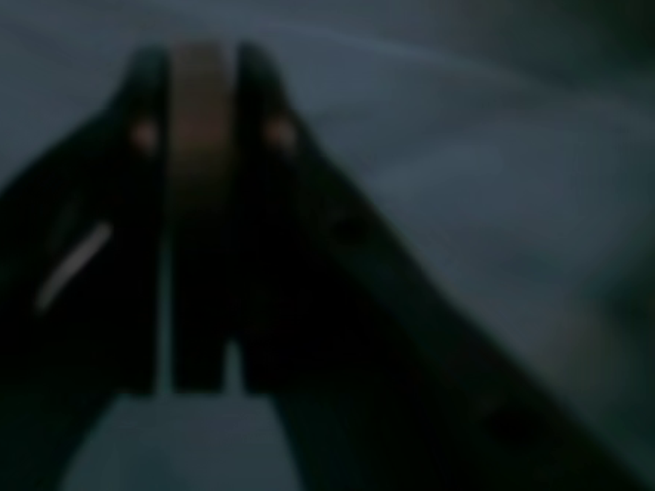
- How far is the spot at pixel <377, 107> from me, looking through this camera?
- It's 187 millimeters away.
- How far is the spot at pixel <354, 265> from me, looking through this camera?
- It's 80 millimeters away.
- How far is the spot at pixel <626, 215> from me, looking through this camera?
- It's 191 millimeters away.
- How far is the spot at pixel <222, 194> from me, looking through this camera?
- It's 100 millimeters away.
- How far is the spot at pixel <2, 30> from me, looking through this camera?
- It's 179 millimeters away.
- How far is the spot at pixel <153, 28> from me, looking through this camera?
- It's 182 millimeters away.
